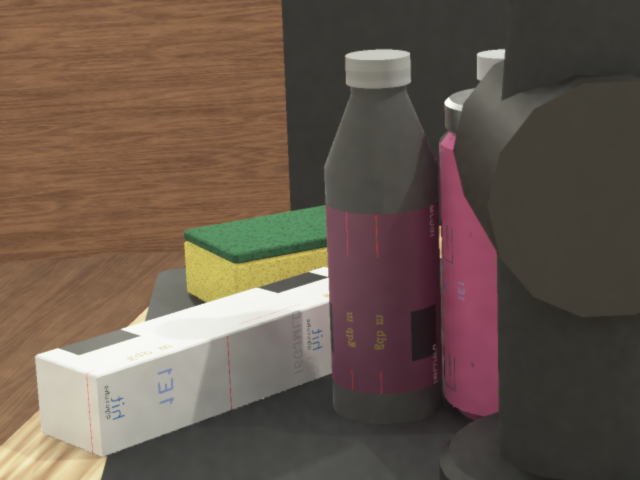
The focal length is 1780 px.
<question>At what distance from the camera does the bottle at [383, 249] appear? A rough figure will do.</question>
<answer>approx. 0.82 meters</answer>
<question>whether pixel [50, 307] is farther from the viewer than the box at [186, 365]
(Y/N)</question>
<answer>Y</answer>
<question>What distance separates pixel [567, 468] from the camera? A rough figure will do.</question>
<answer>approx. 0.68 meters</answer>
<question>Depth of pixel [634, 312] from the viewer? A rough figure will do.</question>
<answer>approx. 0.65 meters</answer>
